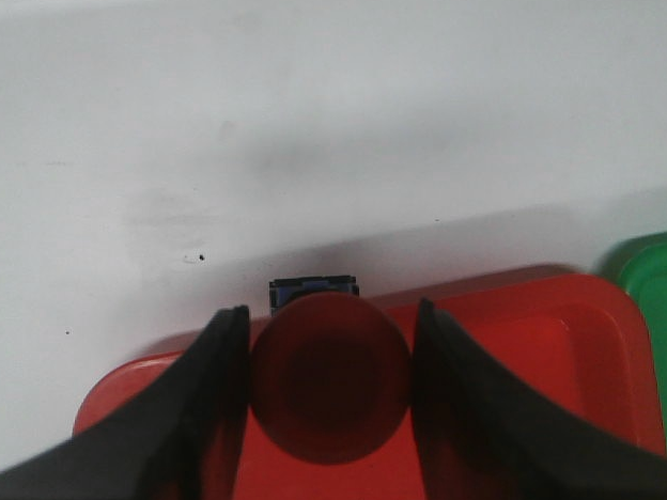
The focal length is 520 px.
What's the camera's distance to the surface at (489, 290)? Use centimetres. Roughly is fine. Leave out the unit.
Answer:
24
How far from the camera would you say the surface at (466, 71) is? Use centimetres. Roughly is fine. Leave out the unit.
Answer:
26
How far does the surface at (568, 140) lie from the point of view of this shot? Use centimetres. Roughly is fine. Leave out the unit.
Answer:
27
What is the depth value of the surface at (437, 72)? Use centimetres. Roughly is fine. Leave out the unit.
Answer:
26
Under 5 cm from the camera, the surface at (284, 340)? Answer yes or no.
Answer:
No.
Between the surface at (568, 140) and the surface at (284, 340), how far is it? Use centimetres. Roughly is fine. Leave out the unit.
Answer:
22
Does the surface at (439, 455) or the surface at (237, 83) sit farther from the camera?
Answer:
surface at (237, 83)
